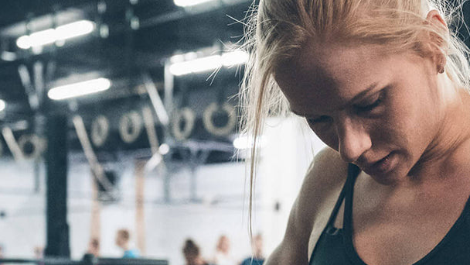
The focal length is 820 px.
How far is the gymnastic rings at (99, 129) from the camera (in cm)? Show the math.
Endpoints: (102, 115), (98, 147)
Actual size ≈ 32.2 cm
Size in the image = √((102 − 98)² + (147 − 115)²) = 32 px
Distance = focal length × actual size / size in the image = 820 × 32.2 / 32 = 825.1 cm
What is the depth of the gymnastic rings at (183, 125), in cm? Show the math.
Endpoints: (184, 107), (184, 140)
Actual size ≈ 29.7 cm
Size in the image = 140 − 107 = 33 px
Distance = focal length × actual size / size in the image = 820 × 29.7 / 33 = 738.0 cm
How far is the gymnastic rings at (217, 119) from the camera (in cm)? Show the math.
Endpoints: (202, 119), (236, 119)
Actual size ≈ 29.3 cm
Size in the image = 236 − 202 = 34 px
Distance = focal length × actual size / size in the image = 820 × 29.3 / 34 = 706.6 cm
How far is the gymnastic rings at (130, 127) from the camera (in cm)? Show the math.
Endpoints: (131, 111), (131, 143)
Actual size ≈ 32.8 cm
Size in the image = 143 − 111 = 32 px
Distance = focal length × actual size / size in the image = 820 × 32.8 / 32 = 840.5 cm
